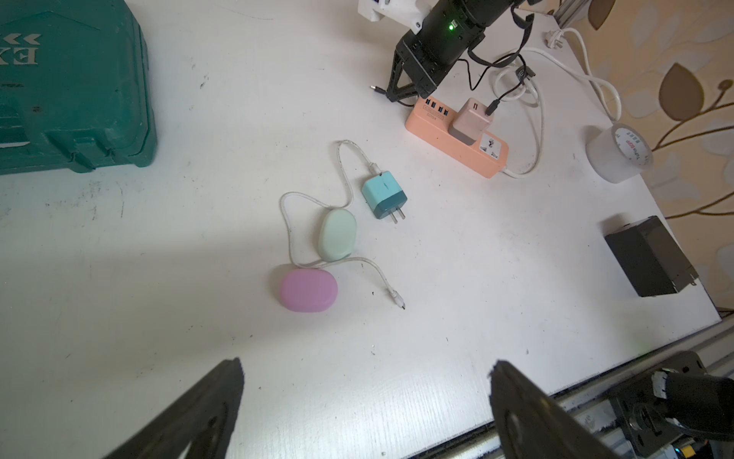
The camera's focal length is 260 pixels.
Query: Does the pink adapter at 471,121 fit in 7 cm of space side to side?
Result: yes
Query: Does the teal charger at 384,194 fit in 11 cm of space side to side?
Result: yes
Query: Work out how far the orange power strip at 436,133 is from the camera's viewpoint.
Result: around 37.3 cm
